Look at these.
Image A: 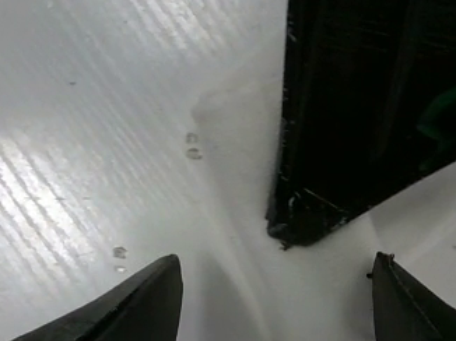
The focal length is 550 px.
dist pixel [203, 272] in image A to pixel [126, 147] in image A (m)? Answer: I'd say 0.046 m.
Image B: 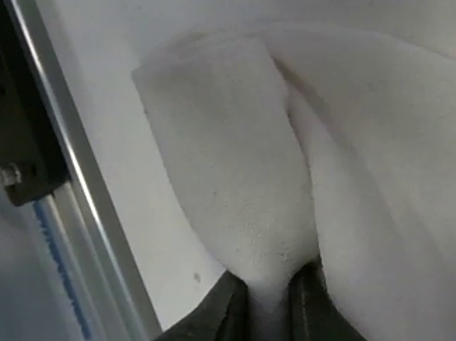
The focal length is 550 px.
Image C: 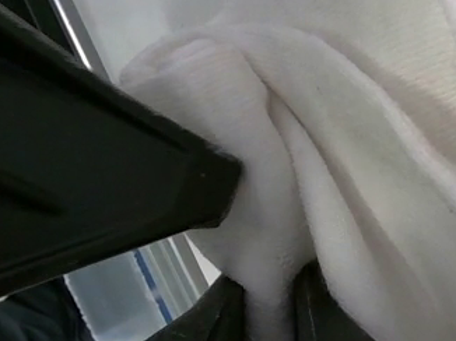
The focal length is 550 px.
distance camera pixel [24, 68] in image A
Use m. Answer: Around 0.181 m.
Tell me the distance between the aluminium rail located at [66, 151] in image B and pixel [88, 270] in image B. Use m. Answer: About 0.063 m, straight-line.
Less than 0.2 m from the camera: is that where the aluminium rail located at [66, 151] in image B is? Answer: no
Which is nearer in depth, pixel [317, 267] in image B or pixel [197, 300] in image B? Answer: Pixel [317, 267] in image B sits closer.
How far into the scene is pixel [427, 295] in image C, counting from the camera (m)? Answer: 0.116 m or so.
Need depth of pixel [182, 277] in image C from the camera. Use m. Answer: Approximately 0.273 m.
